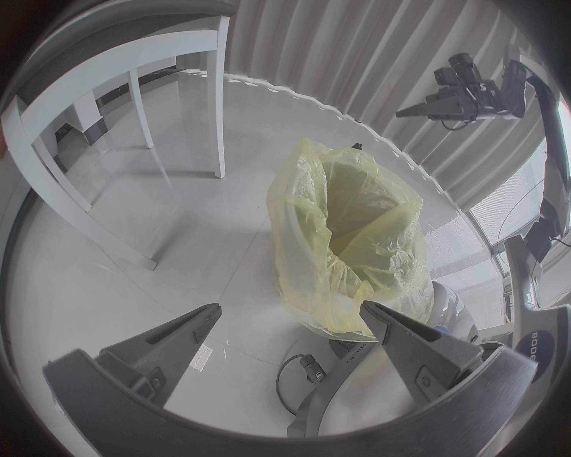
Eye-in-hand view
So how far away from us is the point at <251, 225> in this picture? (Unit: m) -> 0.425 m
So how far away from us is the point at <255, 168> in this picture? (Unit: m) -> 0.526 m
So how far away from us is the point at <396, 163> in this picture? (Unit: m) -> 0.931 m
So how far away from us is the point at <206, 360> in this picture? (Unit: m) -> 0.246 m
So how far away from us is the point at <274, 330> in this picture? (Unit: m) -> 0.315 m
